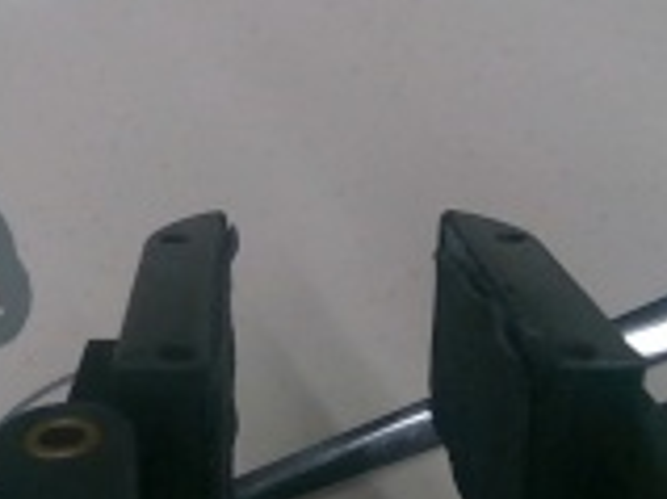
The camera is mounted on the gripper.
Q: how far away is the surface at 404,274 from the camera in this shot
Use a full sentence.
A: Looking through the camera, the surface at 404,274 is about 144 millimeters away.
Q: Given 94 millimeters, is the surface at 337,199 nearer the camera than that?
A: no
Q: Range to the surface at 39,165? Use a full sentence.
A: The z-distance from the camera to the surface at 39,165 is 152 millimeters.
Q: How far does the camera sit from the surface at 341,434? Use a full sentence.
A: The camera is separated from the surface at 341,434 by 133 millimeters.
